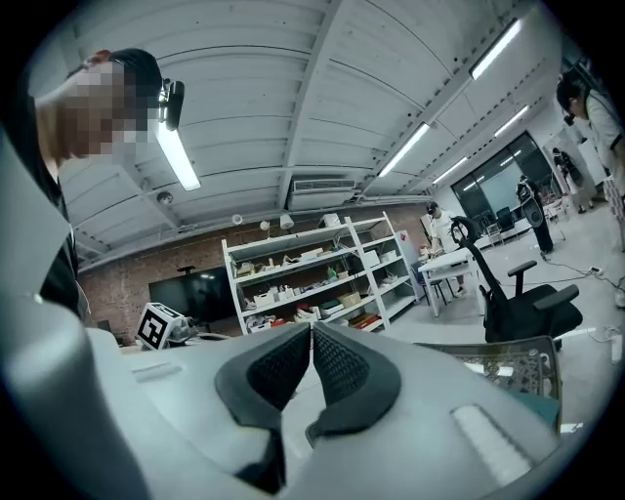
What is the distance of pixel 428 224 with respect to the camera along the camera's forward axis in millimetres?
4139

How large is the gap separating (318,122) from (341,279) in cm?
216.8

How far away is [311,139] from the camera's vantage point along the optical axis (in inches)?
68.55

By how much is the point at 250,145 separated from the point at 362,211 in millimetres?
2903

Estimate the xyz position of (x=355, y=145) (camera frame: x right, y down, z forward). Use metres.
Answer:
(0.687, -1.698, 2.042)

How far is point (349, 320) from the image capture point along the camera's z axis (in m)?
2.381

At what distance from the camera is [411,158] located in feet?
8.872

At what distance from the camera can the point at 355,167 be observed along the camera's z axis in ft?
8.560

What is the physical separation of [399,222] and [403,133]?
2.537 meters

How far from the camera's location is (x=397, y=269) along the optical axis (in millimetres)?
2828

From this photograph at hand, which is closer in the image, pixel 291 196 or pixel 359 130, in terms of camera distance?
pixel 359 130

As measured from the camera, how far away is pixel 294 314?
7.247 ft

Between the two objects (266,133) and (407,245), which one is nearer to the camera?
(266,133)

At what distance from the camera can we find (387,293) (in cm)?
291.1

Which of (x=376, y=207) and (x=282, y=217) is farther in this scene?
(x=376, y=207)

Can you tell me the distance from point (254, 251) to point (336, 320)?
5.215 ft

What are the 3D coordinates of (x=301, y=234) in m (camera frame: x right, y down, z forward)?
(-0.179, -0.224, 2.160)

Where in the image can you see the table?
(507, 367)
